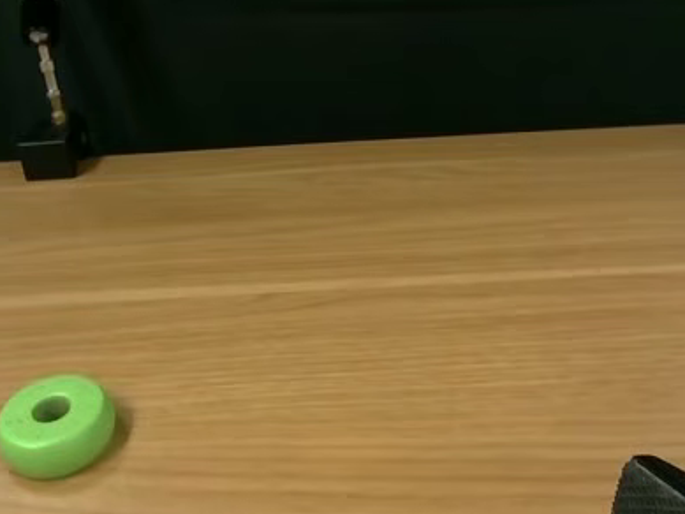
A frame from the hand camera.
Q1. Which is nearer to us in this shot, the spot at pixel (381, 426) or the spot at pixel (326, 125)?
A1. spot at pixel (381, 426)

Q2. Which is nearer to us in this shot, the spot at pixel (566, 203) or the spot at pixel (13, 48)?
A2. spot at pixel (566, 203)

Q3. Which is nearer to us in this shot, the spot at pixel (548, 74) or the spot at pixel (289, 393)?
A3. spot at pixel (289, 393)

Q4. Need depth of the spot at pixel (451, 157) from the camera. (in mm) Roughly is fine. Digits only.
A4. 586

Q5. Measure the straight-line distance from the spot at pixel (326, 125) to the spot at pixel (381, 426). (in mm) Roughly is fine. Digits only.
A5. 468

